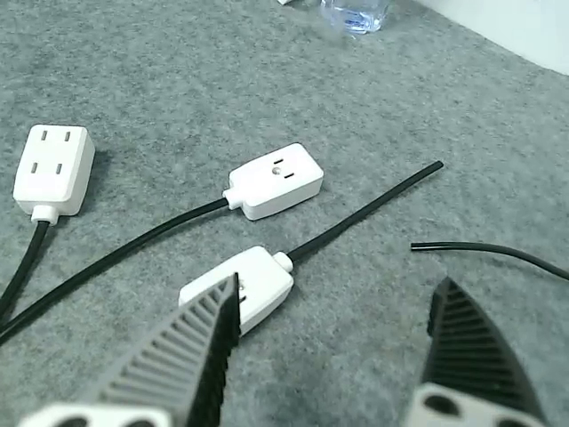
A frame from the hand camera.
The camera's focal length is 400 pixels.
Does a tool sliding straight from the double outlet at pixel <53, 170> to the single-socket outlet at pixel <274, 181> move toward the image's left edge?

No

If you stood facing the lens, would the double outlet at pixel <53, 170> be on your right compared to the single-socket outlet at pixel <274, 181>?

Yes

